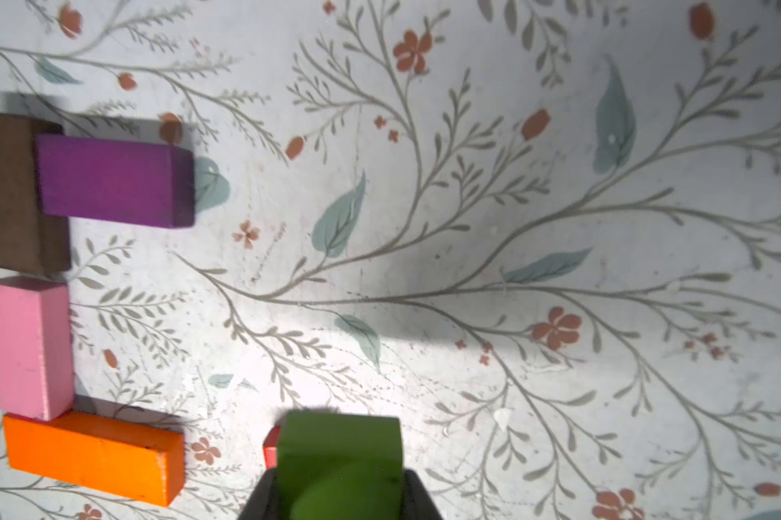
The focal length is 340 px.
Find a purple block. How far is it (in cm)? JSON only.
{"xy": [115, 181], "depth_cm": 13.0}
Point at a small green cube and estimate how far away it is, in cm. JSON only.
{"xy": [340, 453], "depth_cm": 7.9}
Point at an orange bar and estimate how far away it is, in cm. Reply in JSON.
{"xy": [108, 455], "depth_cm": 16.0}
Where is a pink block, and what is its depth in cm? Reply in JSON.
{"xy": [28, 304], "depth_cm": 15.0}
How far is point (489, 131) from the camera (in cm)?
11.8
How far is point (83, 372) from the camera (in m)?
0.171
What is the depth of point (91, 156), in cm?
13.0
